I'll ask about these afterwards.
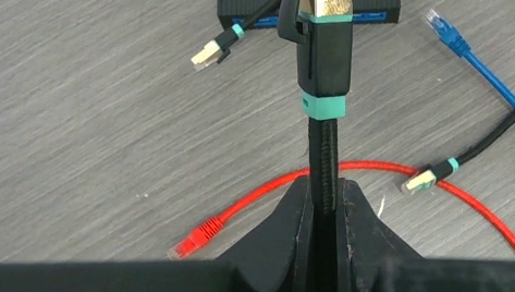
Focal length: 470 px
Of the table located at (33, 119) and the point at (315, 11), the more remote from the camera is the table located at (33, 119).
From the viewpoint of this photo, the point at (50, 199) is 38.6 cm away.
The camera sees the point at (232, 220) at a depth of 35.9 cm.
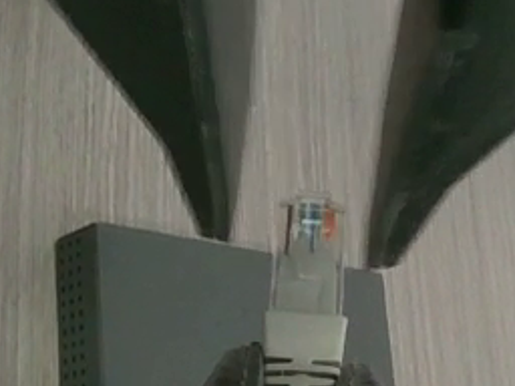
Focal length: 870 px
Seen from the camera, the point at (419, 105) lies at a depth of 11.3 cm.
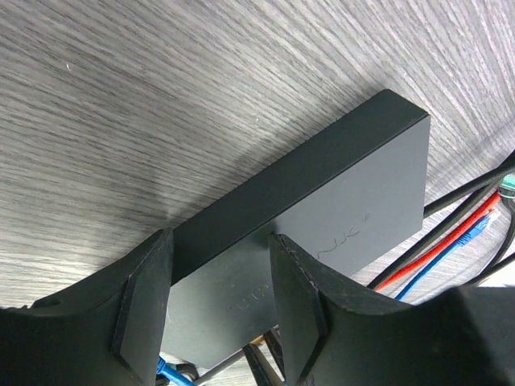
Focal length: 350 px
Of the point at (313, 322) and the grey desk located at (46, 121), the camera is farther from the grey desk located at (46, 121).
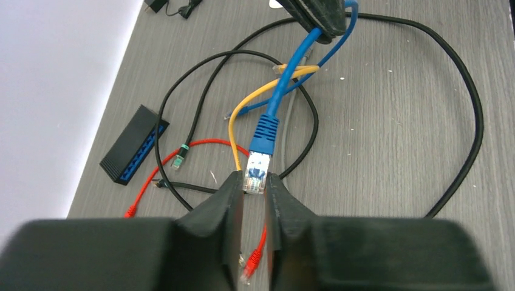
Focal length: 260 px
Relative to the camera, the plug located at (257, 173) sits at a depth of 13.7 cm.
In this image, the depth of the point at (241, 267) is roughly 34.2 cm.
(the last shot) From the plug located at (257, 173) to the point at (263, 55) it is 34.1 cm.
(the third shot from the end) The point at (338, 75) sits 46.9 cm from the camera.
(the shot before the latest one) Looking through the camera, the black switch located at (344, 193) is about 15.3 cm away.
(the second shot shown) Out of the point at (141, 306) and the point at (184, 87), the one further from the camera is the point at (141, 306).
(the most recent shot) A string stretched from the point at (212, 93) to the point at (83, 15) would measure 36.6 cm.
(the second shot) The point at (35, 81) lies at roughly 32.6 cm from the camera.
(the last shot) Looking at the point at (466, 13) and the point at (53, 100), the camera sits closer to the point at (466, 13).
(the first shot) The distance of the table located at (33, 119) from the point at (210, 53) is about 15.0 cm.
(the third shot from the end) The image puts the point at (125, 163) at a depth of 34.6 cm.
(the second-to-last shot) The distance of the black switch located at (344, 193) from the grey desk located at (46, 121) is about 11.6 cm.
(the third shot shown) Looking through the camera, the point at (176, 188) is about 14.0 cm away.
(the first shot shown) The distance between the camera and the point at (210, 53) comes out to 37.2 cm.
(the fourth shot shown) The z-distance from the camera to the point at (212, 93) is 47.1 cm.
